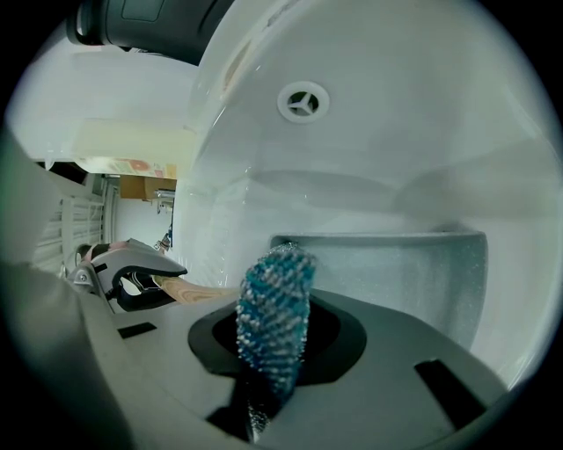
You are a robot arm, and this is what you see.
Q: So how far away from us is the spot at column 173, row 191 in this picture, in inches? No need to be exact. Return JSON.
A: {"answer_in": 24}
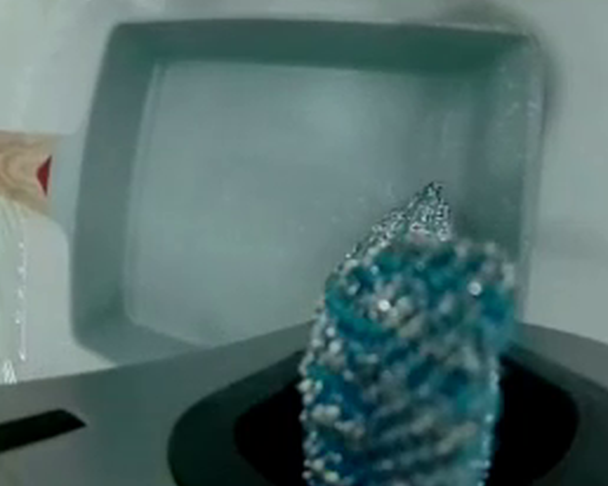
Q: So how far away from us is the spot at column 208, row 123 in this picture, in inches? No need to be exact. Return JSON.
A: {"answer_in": 7}
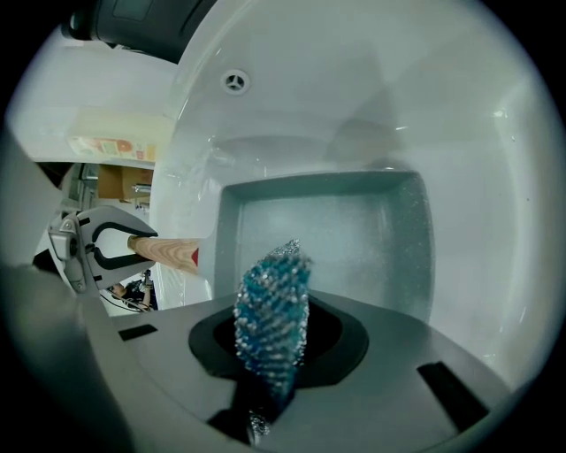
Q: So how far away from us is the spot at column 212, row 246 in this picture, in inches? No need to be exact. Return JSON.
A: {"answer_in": 5}
